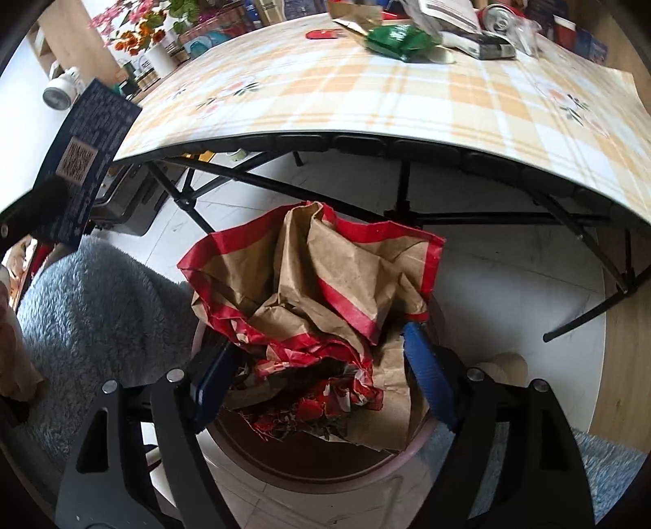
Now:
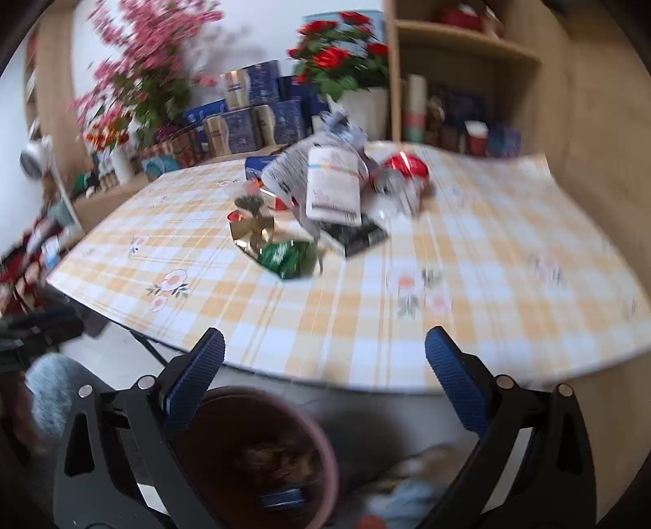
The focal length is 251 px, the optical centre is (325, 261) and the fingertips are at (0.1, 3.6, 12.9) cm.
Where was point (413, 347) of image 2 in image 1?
[596, 153]
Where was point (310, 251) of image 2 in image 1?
[434, 42]
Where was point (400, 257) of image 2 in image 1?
[540, 76]
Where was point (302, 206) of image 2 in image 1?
[413, 6]
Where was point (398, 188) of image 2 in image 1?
[513, 24]
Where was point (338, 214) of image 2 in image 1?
[457, 20]
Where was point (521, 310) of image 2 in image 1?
out of view
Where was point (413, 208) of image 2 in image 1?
[531, 47]
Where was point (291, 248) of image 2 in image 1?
[416, 28]
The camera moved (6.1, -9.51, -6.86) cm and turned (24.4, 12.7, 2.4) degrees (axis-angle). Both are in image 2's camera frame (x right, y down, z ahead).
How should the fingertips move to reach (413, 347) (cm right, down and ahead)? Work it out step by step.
Same point in image 1: (596, 153)
Lens distortion: too large to triangulate
Estimated depth: about 18.3 cm
Right of the camera: about 6.9 cm
Down from the camera: about 6.8 cm
Offset = (right, down, depth) - fingertips = (6.9, 6.8, 18.3) - (0.1, 3.6, 12.9) = (6.8, 3.2, 5.4) cm
If I closed now, would that point be between the fingertips? no
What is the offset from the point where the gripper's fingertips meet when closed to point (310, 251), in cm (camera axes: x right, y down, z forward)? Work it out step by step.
Same point in image 1: (434, 42)
Lens distortion: too large to triangulate
Estimated depth: about 26.5 cm
Right of the camera = (x - centre x) * depth / focal length = (310 - 325) * 26.5 / 251 = -1.6 cm
Down from the camera = (y - centre y) * depth / focal length = (251 - 261) * 26.5 / 251 = -1.1 cm
Offset = (right, down, depth) - fingertips = (-1.6, -1.1, 26.5) - (0.1, 3.6, 12.9) = (-1.7, -4.7, 13.6) cm
If I closed now, would that point be between the fingertips? no
